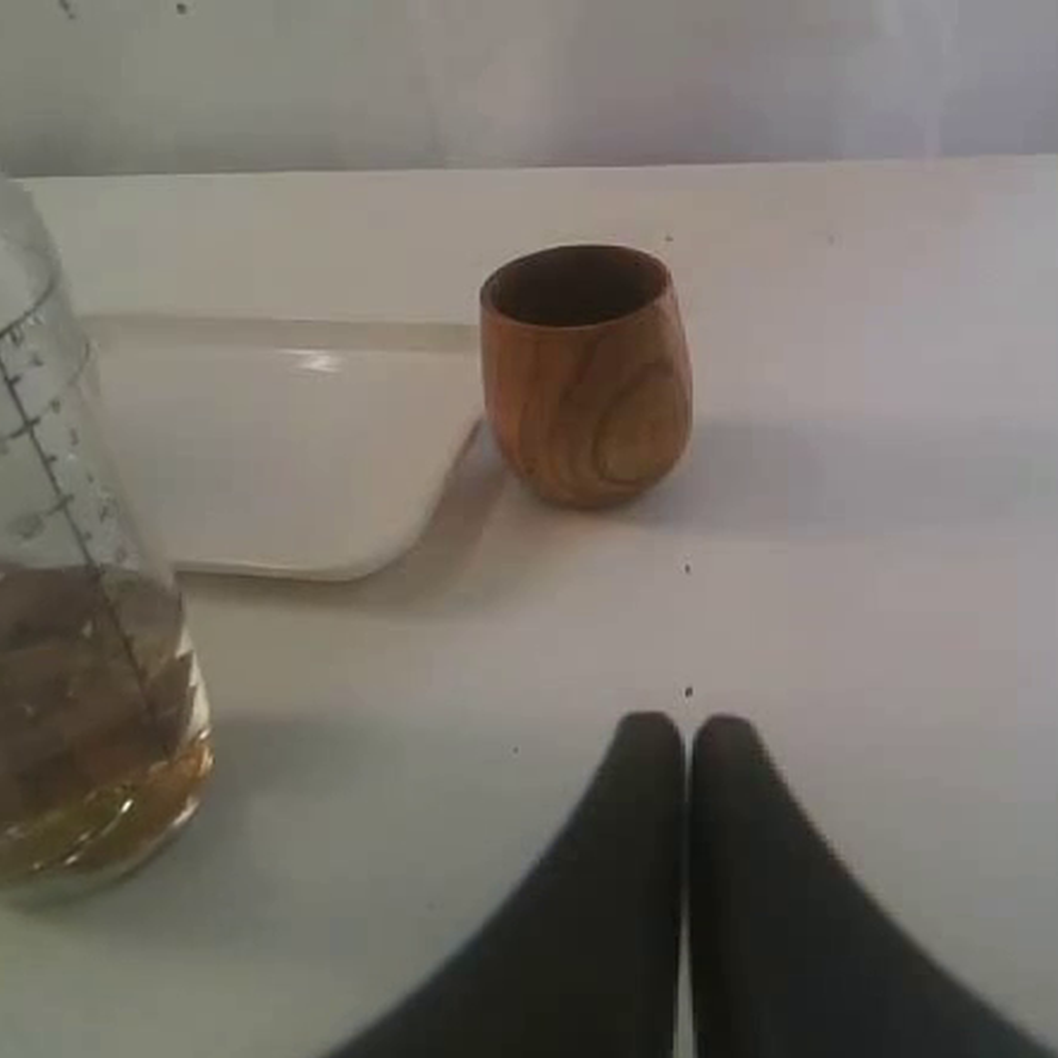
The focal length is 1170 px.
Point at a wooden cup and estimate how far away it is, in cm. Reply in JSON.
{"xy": [588, 373], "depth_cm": 38.9}
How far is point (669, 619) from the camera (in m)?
0.379
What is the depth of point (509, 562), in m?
0.409
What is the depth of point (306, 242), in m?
0.668
